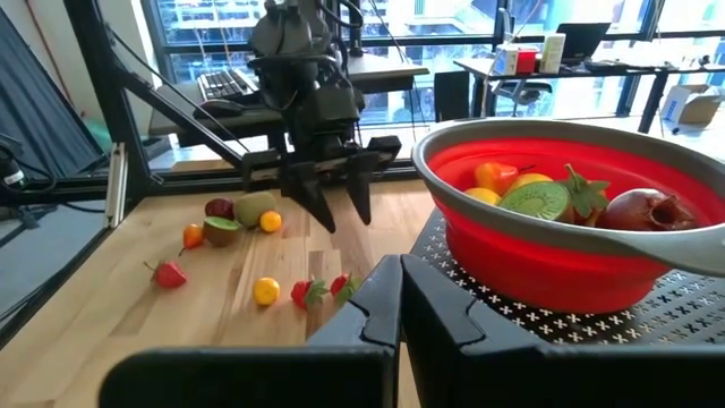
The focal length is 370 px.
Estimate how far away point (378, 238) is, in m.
0.557
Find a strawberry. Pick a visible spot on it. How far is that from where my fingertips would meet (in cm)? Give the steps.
Where the fingertips would meet: pixel (405, 266), depth ≈ 10.9 cm
Strawberry: pixel (308, 289), depth ≈ 42.3 cm
Forward = object depth - fingertip depth = 42.3 - 10.9 = 31.4 cm
Right of the fingertips ≈ -8.1 cm
Down from the fingertips ≈ 8.0 cm
Total distance = sqrt(forward^2 + right^2 + down^2) = sqrt(31.4^2 + (-8.1)^2 + 8.0^2) = 33.4 cm
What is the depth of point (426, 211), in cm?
63.0
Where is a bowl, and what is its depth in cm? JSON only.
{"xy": [570, 268], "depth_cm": 18.6}
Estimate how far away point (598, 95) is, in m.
3.557
